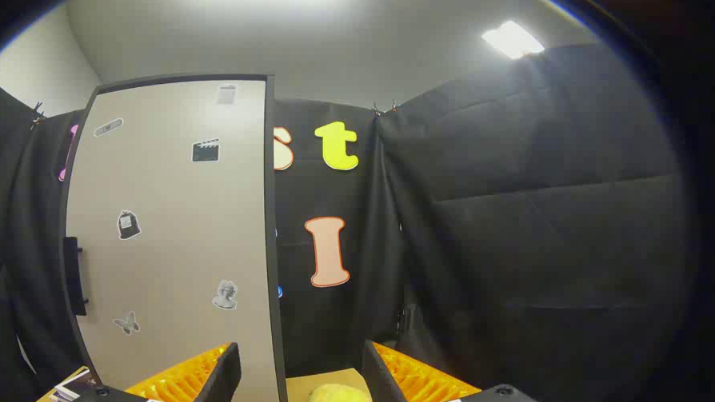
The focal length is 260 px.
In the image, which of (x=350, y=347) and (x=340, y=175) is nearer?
(x=350, y=347)

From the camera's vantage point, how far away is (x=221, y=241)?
33.8 cm

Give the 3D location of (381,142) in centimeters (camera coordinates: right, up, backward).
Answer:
(12.6, 32.2, -121.5)

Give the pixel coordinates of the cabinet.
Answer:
(173, 249)

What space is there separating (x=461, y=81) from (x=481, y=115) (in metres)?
0.229

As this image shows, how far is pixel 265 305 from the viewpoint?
1.138 feet

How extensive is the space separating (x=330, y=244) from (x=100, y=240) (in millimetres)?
924

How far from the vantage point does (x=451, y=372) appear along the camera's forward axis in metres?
0.687

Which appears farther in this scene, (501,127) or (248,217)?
(501,127)

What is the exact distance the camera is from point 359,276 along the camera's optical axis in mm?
1102

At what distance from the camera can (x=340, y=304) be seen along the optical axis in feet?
3.518

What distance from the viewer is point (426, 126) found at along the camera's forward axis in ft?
3.370

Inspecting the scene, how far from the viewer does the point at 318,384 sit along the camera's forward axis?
21.18 inches

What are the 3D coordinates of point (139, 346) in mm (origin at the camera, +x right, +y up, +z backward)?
(-335, -253, -225)

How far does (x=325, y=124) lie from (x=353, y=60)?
2.436 ft

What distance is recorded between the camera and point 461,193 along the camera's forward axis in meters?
0.859

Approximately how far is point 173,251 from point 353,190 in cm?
99.9

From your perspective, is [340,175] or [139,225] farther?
[340,175]
